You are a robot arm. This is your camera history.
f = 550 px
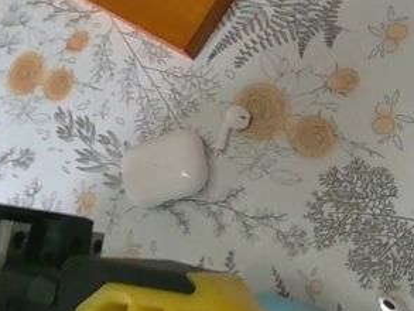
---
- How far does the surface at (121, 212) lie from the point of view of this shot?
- 38.8 cm
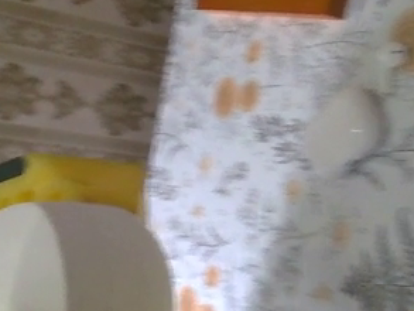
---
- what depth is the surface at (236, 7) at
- 48.3 cm
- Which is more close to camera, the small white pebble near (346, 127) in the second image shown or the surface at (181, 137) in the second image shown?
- the small white pebble near (346, 127) in the second image shown
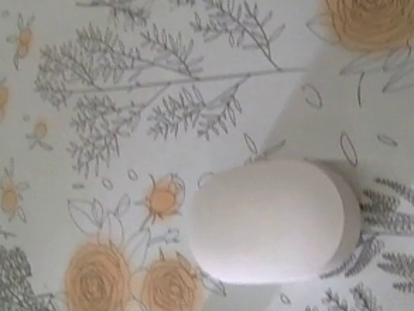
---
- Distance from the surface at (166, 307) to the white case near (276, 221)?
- 7.7 cm
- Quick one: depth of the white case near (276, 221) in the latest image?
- 18.1 cm
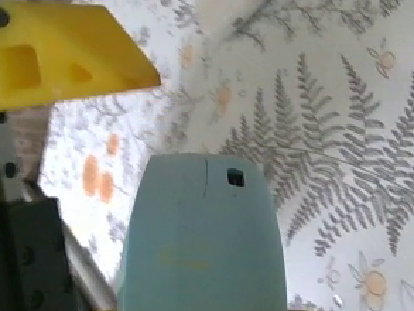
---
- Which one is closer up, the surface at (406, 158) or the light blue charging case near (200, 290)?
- the light blue charging case near (200, 290)
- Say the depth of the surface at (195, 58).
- 38.4 cm
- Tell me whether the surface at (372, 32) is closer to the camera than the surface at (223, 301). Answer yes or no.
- no
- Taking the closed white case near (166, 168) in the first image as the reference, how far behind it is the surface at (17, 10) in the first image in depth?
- 13.0 cm
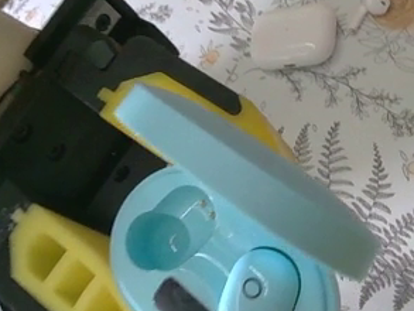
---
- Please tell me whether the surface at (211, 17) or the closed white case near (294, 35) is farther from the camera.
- the surface at (211, 17)
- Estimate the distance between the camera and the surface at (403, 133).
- 33.4 cm
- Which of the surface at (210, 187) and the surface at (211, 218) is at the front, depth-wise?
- the surface at (210, 187)
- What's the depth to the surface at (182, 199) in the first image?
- 37.1 cm
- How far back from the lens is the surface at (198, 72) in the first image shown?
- 39.2 cm
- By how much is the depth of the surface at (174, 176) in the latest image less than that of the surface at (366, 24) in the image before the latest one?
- 12.6 cm
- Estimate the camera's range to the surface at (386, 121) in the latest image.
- 34.1 cm
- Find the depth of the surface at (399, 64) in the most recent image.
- 35.0 cm
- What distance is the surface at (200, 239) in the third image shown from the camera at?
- 19.8 cm
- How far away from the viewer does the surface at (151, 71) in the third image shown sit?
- 25.3 cm
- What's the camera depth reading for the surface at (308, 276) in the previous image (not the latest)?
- 28.3 cm
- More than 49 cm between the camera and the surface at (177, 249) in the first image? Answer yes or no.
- no
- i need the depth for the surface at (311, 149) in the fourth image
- 28.7 cm
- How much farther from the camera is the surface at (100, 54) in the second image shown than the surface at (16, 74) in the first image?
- 21.7 cm
